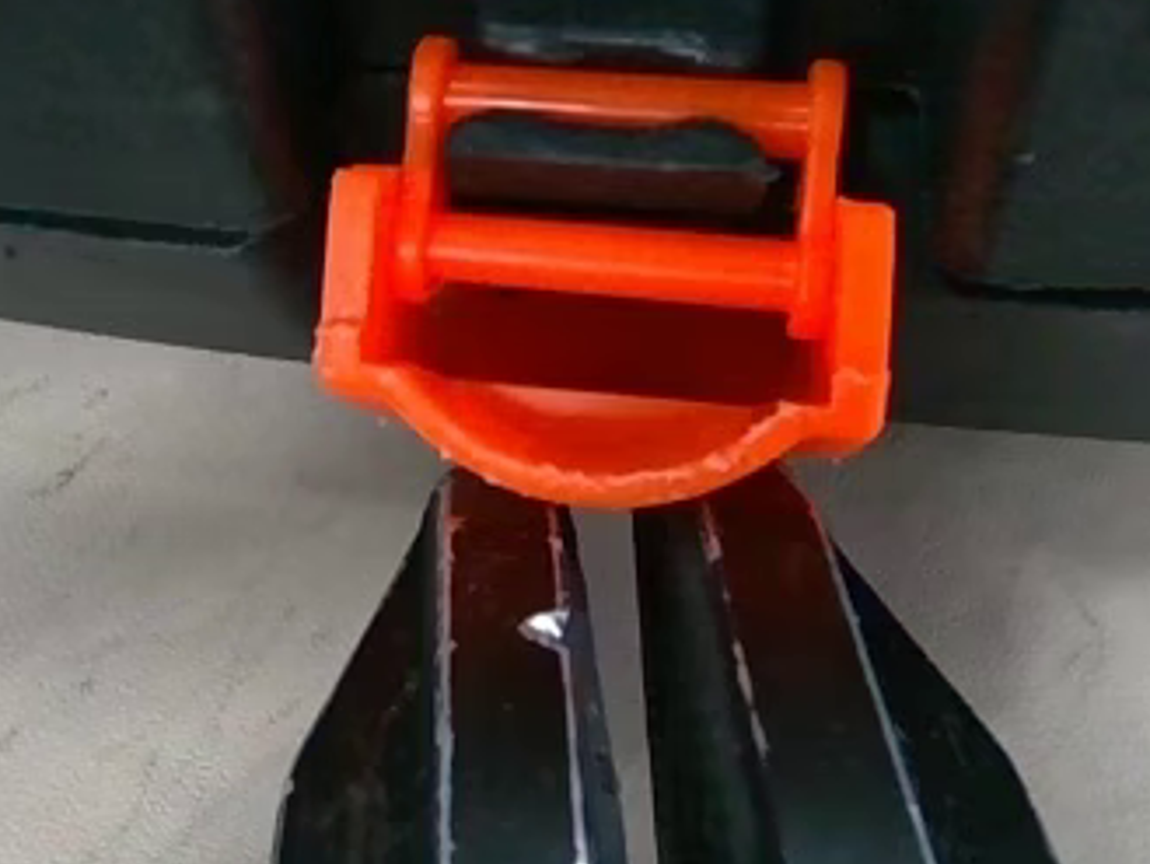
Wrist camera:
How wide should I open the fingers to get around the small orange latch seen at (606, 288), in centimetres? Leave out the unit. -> 2.8
